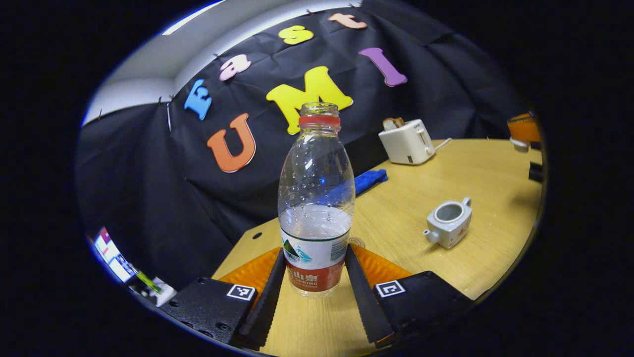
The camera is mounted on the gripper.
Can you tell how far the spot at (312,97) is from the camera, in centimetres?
58.6
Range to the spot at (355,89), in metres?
0.576
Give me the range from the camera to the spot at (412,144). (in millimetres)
421
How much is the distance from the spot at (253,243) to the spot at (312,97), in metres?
0.700
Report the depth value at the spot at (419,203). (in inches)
11.5
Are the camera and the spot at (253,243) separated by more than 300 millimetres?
Yes
